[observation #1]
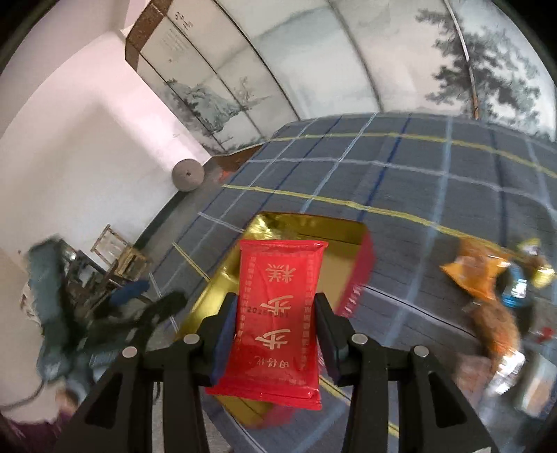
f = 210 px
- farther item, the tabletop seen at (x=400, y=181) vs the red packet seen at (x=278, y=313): The tabletop
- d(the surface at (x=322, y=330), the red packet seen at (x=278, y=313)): 30 mm
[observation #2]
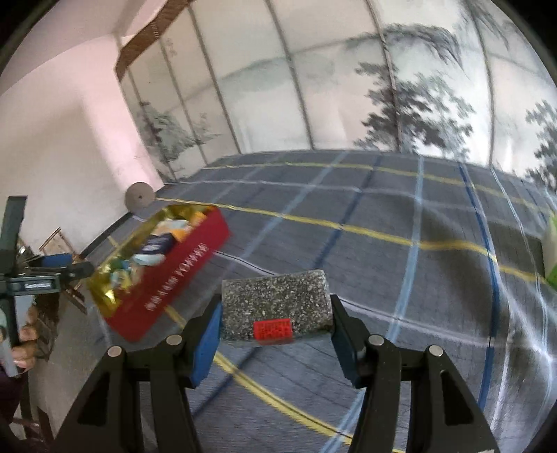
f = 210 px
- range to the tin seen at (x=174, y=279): 249 mm
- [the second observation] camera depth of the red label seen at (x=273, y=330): 93 mm
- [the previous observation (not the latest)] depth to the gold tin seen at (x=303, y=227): 289 mm
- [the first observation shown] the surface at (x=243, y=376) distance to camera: 92 mm
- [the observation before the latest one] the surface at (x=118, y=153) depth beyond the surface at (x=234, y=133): 469 mm
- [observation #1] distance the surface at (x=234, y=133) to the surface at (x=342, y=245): 1693 mm
